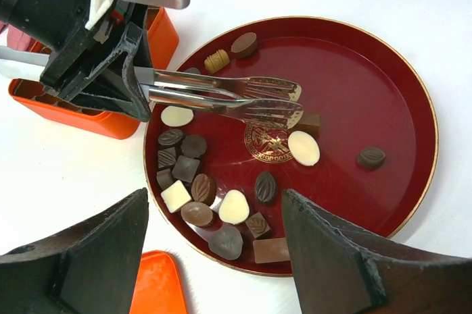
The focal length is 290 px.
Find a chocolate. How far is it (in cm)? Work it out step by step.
Location: (225, 242)
Edges: (220, 256), (234, 227)
Apparent span = √((234 − 220)² + (256 − 227)²) = 32 px
True span ≈ 3.0 cm
Depth = focal length × true span ÷ apparent span = 290 × 3.0 ÷ 32 = 27.2 cm
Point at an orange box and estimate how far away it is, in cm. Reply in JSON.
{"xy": [113, 125], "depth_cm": 35.8}
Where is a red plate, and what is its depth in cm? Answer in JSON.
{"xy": [364, 91], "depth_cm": 32.3}
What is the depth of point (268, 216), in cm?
29.8
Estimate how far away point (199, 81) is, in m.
0.269
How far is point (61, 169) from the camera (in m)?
0.398
